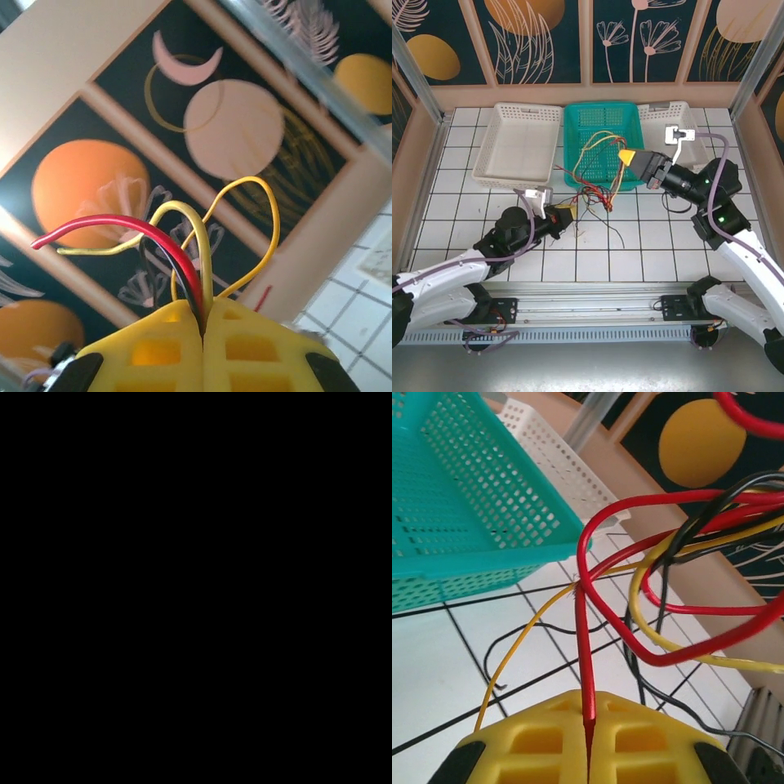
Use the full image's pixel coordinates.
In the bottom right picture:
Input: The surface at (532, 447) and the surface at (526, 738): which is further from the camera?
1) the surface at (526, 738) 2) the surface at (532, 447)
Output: 2) the surface at (532, 447)
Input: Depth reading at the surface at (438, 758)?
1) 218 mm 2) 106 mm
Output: 1) 218 mm
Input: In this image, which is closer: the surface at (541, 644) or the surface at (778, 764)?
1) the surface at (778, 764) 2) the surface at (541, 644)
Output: 2) the surface at (541, 644)
